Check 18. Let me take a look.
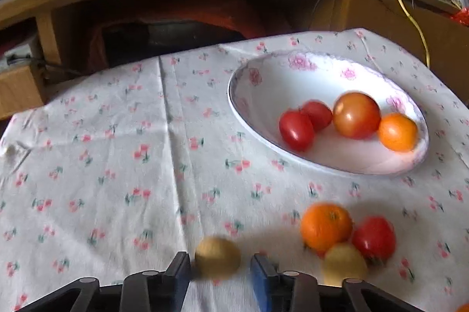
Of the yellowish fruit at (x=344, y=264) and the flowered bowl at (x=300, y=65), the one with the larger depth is the flowered bowl.
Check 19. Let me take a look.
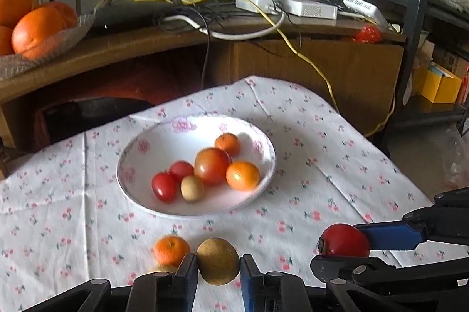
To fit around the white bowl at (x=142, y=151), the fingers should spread 18.0 cm.
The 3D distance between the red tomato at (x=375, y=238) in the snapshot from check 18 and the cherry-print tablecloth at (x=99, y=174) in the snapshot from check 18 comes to 20.1 cm.
